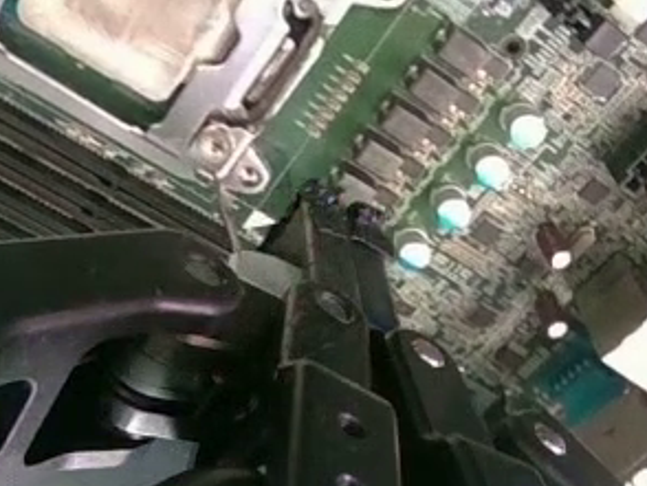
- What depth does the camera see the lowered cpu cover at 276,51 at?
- 195 mm.
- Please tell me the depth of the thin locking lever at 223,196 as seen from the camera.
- 220 mm.
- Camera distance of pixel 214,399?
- 110 mm.
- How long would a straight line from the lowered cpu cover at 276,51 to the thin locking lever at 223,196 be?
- 42 mm.
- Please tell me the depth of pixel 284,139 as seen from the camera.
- 213 mm.
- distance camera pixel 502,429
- 115 mm.
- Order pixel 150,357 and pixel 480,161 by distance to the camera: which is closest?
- Pixel 150,357.
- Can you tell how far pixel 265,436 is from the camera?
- 92 mm.
